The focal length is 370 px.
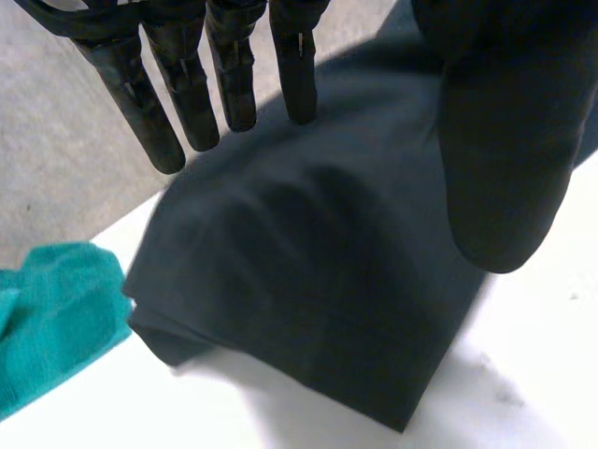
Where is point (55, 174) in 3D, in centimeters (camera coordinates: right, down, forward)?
(-41.1, -8.9, 61.2)

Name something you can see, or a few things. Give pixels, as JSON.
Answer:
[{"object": "dark cloth", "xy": [308, 282]}]

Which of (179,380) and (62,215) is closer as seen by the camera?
(179,380)

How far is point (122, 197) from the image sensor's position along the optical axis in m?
0.675

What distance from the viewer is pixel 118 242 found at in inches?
21.48

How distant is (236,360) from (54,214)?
56.0 cm

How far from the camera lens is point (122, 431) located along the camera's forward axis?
22.0 centimetres

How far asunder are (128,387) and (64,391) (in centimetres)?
7.3

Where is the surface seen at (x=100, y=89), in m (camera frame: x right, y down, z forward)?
(-0.341, -0.236, 0.622)

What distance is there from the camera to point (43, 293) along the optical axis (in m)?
0.376

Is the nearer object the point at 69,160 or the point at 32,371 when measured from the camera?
the point at 32,371

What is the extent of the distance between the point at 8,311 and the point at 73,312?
5.5cm

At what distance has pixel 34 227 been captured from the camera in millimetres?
611

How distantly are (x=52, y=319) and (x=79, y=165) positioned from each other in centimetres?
39.1

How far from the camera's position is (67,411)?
0.260 m

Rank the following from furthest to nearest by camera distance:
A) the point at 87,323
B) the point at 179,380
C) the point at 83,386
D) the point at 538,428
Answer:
1. the point at 87,323
2. the point at 83,386
3. the point at 179,380
4. the point at 538,428

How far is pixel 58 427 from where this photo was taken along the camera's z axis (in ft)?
0.821

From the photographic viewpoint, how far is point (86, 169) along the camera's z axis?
635 millimetres
